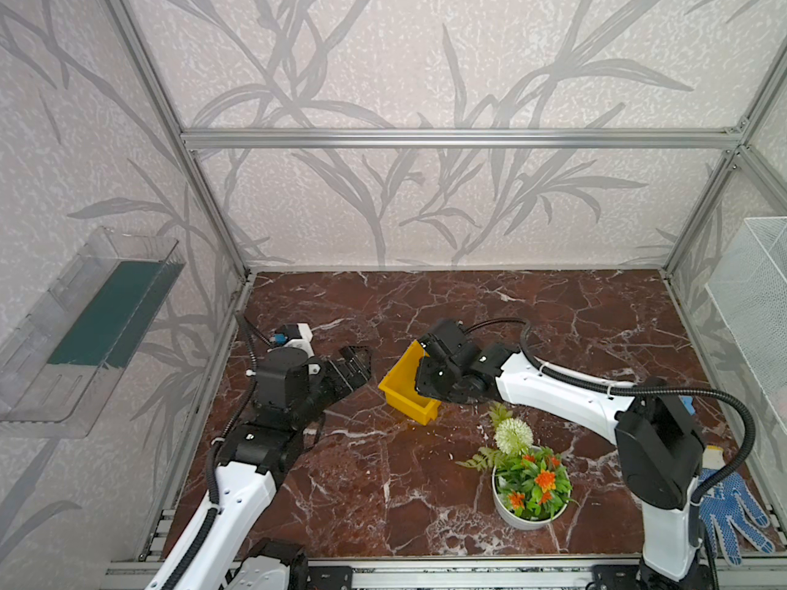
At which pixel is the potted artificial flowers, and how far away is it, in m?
(532, 482), 0.685 m
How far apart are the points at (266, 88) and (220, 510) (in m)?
0.785
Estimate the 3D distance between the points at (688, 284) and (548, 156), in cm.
54.4
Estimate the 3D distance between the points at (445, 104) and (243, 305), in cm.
71.3
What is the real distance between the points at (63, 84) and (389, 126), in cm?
54.7
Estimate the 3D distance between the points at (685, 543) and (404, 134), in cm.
88.3
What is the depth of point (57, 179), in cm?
67.9
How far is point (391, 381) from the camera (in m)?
0.935
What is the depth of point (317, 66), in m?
0.871
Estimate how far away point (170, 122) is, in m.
0.910
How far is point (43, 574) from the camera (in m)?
0.660
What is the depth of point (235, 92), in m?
0.908
